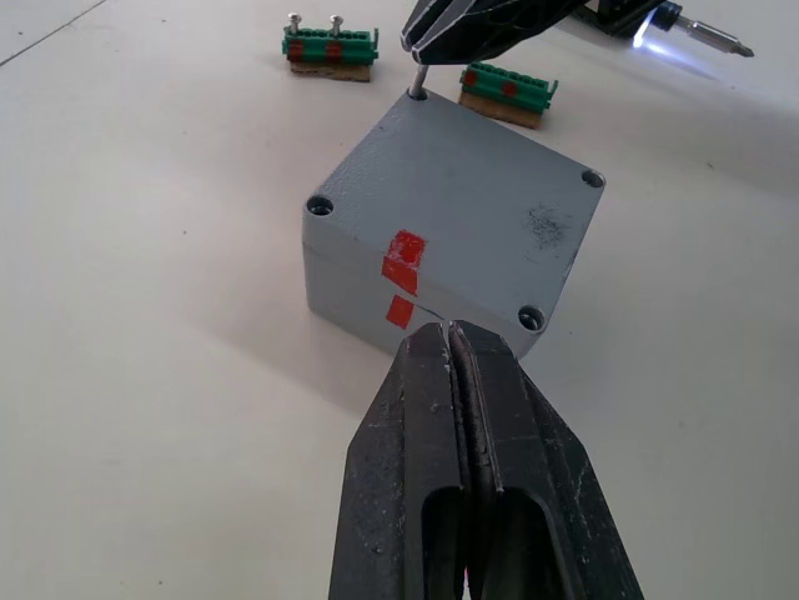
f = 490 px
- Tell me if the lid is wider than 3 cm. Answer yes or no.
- Yes
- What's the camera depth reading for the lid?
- 15.2 cm
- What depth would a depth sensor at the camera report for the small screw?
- 17.1 cm
